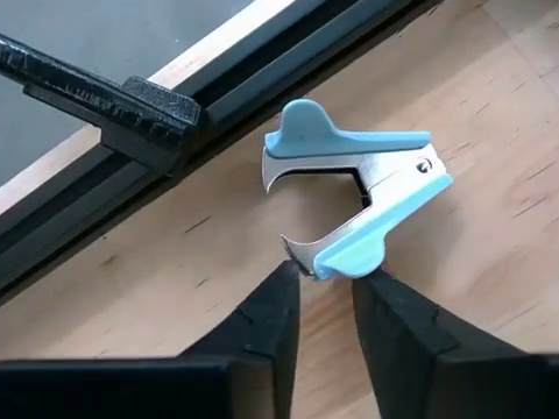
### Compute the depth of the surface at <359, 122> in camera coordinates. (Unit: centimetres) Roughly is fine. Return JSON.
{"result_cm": 13}

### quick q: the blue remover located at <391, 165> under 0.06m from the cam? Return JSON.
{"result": false}

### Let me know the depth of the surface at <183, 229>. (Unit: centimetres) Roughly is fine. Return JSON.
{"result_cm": 14}

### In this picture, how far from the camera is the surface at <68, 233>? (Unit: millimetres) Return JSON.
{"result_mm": 138}

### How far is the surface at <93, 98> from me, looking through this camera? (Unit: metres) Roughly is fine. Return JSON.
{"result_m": 0.11}

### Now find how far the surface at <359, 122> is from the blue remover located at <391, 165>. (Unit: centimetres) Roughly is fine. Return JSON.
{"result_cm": 4}

